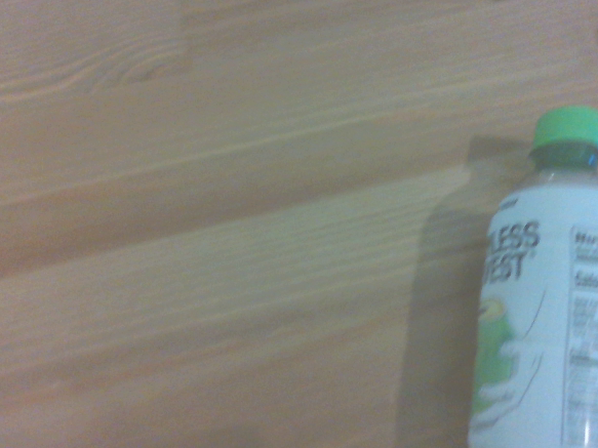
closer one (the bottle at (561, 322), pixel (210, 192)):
the bottle at (561, 322)
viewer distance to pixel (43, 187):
12.0 inches
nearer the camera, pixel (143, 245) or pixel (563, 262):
pixel (563, 262)
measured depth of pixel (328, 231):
11.7 inches
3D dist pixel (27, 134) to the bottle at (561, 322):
10.1 inches
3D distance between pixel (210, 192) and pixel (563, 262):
6.3 inches
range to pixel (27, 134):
12.3 inches
